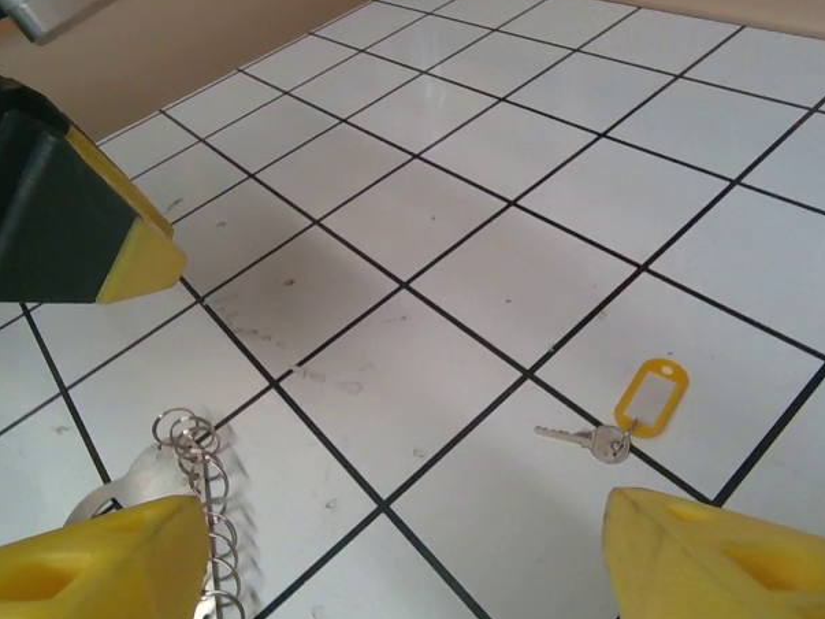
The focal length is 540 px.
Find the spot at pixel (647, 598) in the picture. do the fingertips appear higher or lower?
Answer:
In the picture, the fingertips appear higher than the spot at pixel (647, 598).
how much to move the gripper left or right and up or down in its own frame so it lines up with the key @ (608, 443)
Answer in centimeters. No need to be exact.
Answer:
The alignment correction needed for the key @ (608, 443) in the gripper frame is 10 cm right and 9 cm down.
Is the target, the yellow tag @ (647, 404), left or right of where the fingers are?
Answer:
Right, that's it.
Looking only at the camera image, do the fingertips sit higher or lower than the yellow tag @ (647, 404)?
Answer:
In the camera image, the fingertips appear lower than the yellow tag @ (647, 404).
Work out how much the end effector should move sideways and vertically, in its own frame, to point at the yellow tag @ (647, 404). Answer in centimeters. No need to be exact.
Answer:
It's 12 cm right and 8 cm down in the gripper's frame.
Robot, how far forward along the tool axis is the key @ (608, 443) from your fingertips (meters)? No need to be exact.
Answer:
Around 0.13 m to go.
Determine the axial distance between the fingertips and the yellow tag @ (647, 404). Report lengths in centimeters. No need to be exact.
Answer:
Around 15 cm to go.
